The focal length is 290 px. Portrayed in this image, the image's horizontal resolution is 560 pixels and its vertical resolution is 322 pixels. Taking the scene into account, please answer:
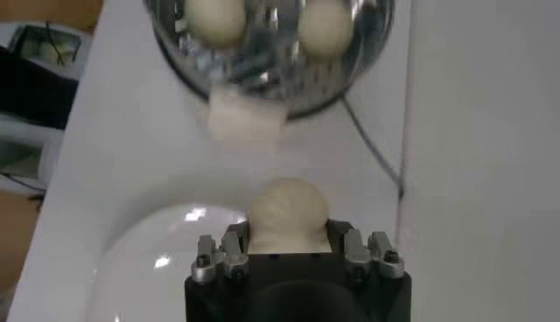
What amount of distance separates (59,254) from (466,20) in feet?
2.433

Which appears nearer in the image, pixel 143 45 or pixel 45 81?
pixel 143 45

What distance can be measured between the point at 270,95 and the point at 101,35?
34.6cm

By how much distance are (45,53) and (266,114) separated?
1156 mm

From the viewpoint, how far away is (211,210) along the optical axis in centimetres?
46.0

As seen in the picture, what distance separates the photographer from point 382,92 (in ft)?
1.920

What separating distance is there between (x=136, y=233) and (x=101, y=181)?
0.347ft

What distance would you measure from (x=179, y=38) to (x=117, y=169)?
0.239m

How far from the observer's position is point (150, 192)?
1.546 ft

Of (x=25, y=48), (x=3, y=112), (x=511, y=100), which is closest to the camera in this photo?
(x=511, y=100)

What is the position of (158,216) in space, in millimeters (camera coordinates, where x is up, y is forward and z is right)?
(-78, 444, -191)

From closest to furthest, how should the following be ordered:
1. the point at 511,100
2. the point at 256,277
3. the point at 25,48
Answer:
the point at 256,277
the point at 511,100
the point at 25,48

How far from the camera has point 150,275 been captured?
0.446 meters

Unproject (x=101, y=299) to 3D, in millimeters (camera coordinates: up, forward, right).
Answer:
(-196, 419, -265)

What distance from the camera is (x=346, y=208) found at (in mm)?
530

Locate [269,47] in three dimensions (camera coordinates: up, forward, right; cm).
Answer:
(16.0, 38.9, -1.8)

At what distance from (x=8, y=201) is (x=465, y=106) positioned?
1.419 m

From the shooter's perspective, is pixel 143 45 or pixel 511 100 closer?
pixel 511 100

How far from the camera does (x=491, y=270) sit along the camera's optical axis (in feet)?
1.096

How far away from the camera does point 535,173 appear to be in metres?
0.303

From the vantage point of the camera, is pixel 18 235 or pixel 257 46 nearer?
pixel 257 46

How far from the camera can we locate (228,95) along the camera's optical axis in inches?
12.21

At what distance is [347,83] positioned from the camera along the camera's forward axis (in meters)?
0.326
